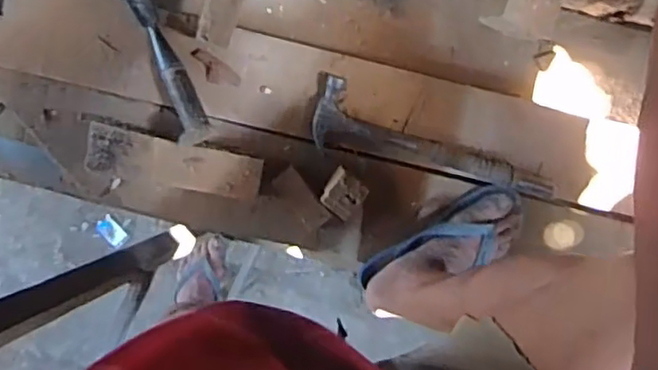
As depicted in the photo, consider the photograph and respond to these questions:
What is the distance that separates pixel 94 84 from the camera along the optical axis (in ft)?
2.630

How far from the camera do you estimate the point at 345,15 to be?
0.869 metres

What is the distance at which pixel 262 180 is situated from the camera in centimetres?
83.5

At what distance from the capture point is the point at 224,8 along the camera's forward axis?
73.0 cm

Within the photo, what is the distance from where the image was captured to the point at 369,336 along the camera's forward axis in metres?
2.305

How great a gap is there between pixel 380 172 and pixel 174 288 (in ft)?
2.318

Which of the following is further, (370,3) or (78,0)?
(370,3)

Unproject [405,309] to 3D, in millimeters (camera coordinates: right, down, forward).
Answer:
(94, 152, 771)

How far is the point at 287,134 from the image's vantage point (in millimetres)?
821

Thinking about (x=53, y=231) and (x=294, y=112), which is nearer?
(x=294, y=112)

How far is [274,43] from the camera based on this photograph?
80.2 cm

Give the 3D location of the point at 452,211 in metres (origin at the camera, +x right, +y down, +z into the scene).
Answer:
(0.172, 0.036, 0.865)

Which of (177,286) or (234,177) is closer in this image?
(234,177)

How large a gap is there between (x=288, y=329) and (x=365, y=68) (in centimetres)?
48.6

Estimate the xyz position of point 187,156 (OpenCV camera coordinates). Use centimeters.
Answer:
(-18.0, -3.7, 79.0)

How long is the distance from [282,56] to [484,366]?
468mm

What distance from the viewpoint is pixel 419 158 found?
80.7cm

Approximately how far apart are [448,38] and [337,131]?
0.224 metres

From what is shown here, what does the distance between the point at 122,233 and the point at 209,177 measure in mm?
1542

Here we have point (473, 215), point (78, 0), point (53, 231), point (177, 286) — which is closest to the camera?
point (78, 0)

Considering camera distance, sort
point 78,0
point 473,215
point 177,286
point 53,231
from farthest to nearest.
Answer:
point 53,231 > point 177,286 > point 473,215 > point 78,0

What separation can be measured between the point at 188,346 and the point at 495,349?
291 mm

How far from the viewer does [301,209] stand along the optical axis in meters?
0.852
